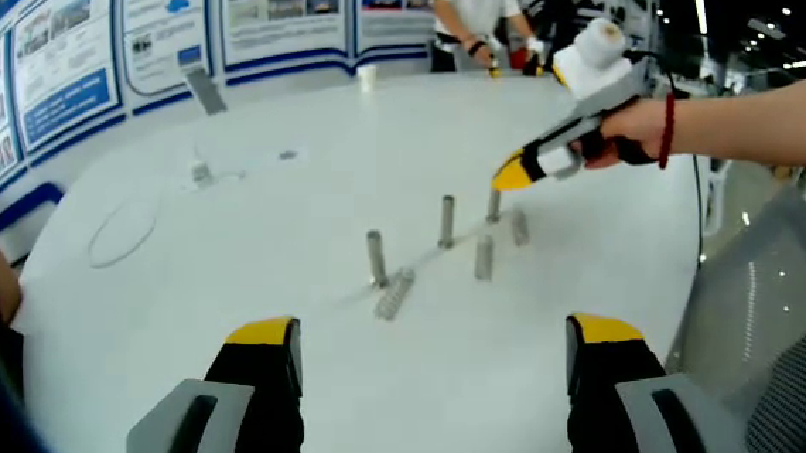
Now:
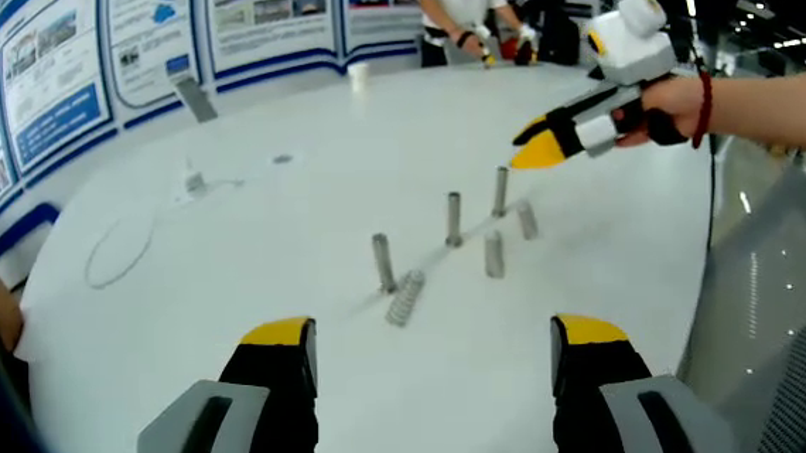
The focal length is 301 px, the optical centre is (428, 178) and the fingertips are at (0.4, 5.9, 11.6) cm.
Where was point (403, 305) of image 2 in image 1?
[392, 300]
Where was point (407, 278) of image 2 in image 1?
[398, 274]
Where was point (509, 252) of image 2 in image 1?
[499, 256]
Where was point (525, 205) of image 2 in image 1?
[518, 213]
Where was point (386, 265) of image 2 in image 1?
[379, 261]
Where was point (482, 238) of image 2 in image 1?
[474, 241]
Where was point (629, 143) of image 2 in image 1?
[600, 165]
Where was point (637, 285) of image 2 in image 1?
[621, 295]
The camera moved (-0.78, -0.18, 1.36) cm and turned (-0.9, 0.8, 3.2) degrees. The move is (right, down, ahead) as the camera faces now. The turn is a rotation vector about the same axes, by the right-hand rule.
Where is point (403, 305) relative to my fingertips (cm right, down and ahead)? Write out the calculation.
In image 1: (392, 300)
Lens distortion: small
Without the rotation = (392, 300) rotated by (0.9, -0.8, -3.2) degrees = (395, 297)
Parallax in x = 395 - 403 = -8 px, too small to triangulate
Estimated depth: about 22.9 cm
Right of the camera: about -2.1 cm
Down from the camera: about 10.3 cm
Offset = (right, down, depth) - fingertips = (-2.1, 10.3, 22.9) - (0.4, 5.9, 11.6) = (-2.5, 4.4, 11.3) cm
Between the fingers? no
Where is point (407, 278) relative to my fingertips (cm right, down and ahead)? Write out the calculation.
In image 1: (398, 274)
Lens distortion: small
Without the rotation = (398, 274) rotated by (0.9, -0.8, -3.2) degrees = (399, 271)
Parallax in x = 399 - 407 = -8 px, too small to triangulate
Estimated depth: about 25.7 cm
Right of the camera: about -1.8 cm
Down from the camera: about 8.9 cm
Offset = (right, down, depth) - fingertips = (-1.8, 8.9, 25.7) - (0.4, 5.9, 11.6) = (-2.2, 3.0, 14.1) cm
Between the fingers? no
